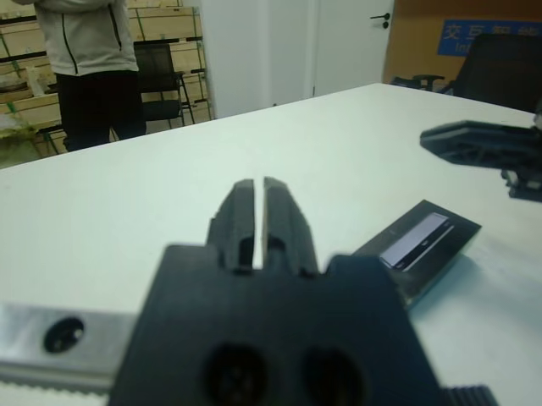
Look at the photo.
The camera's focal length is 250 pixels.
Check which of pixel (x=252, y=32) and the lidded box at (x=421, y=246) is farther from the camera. pixel (x=252, y=32)
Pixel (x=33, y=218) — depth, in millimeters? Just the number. 358
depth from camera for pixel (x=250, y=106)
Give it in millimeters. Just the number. 2657
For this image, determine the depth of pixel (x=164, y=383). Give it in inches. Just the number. 1.5
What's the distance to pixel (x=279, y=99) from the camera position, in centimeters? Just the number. 267.5
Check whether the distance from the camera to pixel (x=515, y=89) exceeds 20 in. Yes.
